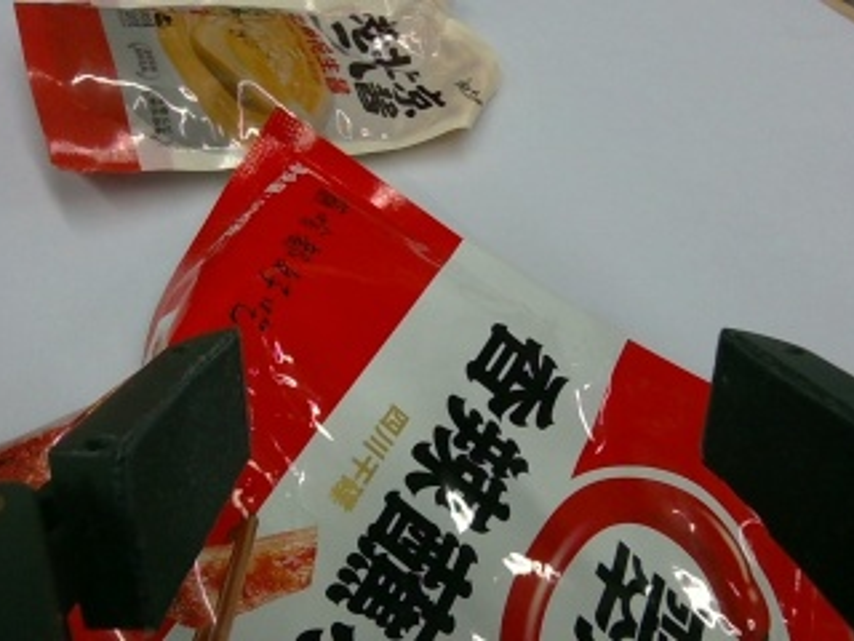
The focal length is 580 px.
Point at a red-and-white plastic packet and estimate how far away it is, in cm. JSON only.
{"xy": [161, 76], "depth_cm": 16.9}
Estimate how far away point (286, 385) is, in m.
0.125
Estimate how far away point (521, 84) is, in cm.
23.9
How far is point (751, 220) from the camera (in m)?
0.220
